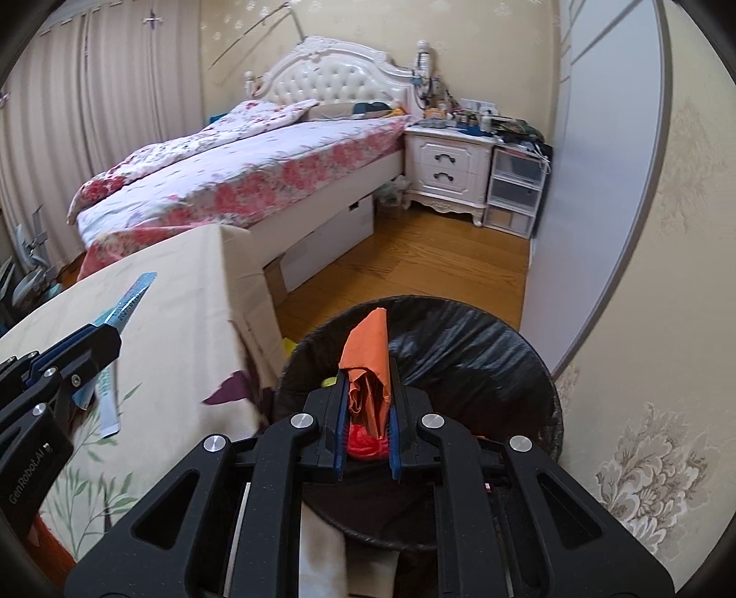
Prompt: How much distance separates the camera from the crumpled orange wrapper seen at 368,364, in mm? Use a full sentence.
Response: The distance between the lens and the crumpled orange wrapper seen at 368,364 is 101 mm.

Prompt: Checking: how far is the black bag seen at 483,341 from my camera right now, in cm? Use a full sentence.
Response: From the lens, the black bag seen at 483,341 is about 29.5 cm away.

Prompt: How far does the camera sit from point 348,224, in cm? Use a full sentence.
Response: In this image, the depth of point 348,224 is roughly 135.7 cm.

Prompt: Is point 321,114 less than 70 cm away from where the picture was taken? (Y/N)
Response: N.

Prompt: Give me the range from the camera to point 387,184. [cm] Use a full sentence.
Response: Point 387,184 has a depth from the camera of 156.0 cm.

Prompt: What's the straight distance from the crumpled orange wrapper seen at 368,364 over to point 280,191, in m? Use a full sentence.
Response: Point 280,191 lies at a distance from the crumpled orange wrapper seen at 368,364 of about 0.926 m.

